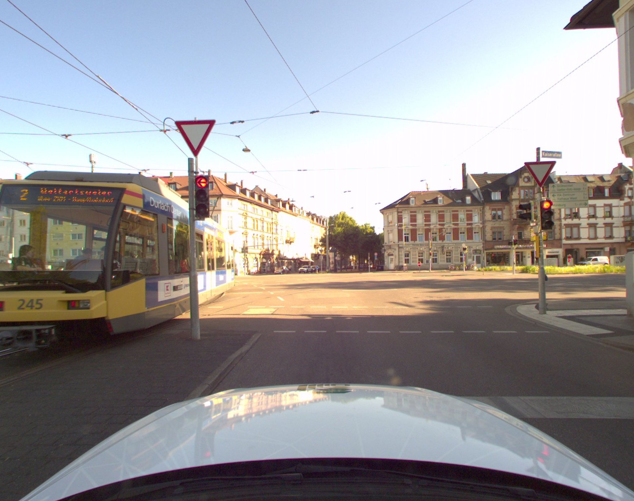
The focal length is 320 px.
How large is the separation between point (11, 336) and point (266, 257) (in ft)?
218

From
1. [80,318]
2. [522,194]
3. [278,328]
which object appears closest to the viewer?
[80,318]

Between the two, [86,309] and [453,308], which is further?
[453,308]

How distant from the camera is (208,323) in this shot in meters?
7.82

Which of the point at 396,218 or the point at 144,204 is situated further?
the point at 396,218

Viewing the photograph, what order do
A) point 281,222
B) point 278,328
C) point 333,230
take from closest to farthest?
point 278,328, point 333,230, point 281,222

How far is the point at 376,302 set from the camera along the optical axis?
11839 mm

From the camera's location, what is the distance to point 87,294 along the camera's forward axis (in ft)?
16.0

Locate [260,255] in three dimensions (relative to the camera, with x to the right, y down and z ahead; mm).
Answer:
(-11851, 1045, 68205)

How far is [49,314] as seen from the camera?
4595 millimetres

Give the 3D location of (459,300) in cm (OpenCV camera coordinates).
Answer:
(539, 187, 1206)

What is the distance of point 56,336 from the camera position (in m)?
5.17

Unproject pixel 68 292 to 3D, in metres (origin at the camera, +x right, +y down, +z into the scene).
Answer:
(-3.74, 0.64, 4.87)

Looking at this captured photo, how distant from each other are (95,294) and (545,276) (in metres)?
28.5

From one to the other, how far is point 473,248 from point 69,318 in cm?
6105

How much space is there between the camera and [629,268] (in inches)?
301

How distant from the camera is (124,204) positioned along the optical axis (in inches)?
223

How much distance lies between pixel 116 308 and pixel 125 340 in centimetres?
103

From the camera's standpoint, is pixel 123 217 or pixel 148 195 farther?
pixel 123 217

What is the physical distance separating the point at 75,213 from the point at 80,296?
12.4 ft

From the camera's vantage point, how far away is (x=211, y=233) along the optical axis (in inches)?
462

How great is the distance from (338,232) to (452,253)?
72.4 ft

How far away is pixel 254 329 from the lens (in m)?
7.09
